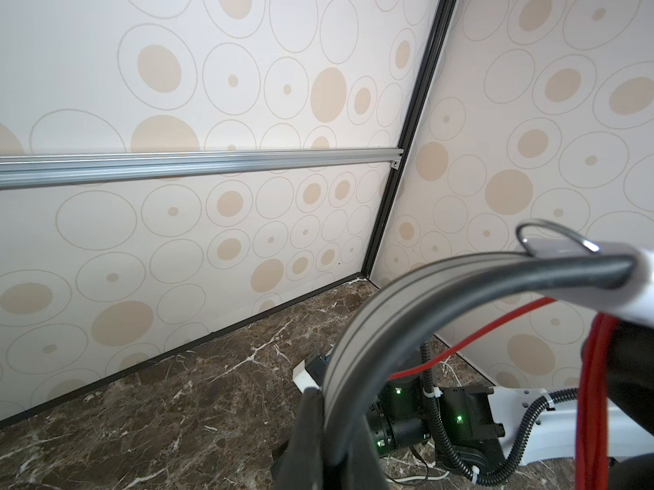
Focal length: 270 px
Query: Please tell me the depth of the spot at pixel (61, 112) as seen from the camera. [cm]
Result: 36.7
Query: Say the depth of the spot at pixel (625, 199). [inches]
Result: 21.0
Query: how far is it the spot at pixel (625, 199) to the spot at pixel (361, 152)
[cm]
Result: 55.2
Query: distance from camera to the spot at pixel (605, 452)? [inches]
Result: 4.6
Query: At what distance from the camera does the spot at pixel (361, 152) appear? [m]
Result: 0.734
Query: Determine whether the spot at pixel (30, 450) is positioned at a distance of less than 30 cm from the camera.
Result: no
